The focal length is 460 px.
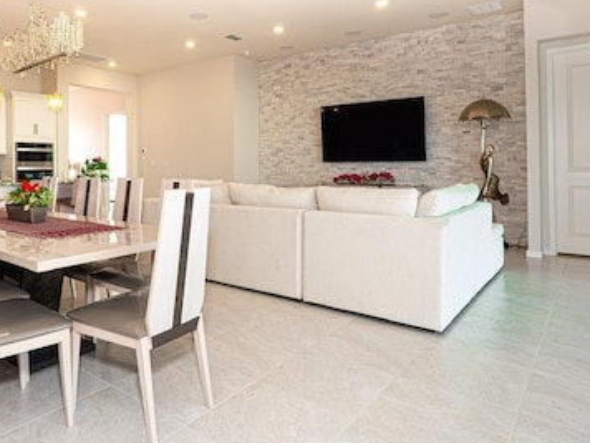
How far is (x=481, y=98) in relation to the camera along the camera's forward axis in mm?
6513

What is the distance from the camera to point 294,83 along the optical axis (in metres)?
7.90

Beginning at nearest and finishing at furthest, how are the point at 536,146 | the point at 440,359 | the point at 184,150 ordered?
the point at 440,359
the point at 536,146
the point at 184,150

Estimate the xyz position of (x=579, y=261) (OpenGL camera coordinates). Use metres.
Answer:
(2.90, -0.36, -5.68)

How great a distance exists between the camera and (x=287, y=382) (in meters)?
2.46

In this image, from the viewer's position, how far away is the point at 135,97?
8.54 meters

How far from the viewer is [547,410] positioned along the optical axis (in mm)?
2402

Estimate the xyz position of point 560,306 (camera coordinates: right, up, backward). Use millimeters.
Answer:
(1899, -587, -3995)

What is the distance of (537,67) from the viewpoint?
554 cm

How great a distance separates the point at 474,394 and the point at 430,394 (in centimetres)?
21

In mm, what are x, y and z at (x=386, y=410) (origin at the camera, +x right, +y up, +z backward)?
(372, -819, -2277)

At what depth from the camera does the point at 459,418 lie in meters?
2.26

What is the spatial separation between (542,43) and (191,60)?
198 inches

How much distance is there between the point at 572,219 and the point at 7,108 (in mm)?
7844

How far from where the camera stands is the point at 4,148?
6.64m

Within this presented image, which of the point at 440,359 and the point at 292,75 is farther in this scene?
the point at 292,75

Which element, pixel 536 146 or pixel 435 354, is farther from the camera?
pixel 536 146

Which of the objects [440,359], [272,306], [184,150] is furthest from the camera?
[184,150]

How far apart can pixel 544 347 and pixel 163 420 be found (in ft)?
7.47

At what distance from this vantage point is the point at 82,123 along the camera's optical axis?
8.75 m

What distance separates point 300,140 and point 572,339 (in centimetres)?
535

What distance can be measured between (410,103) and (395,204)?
4.07 m
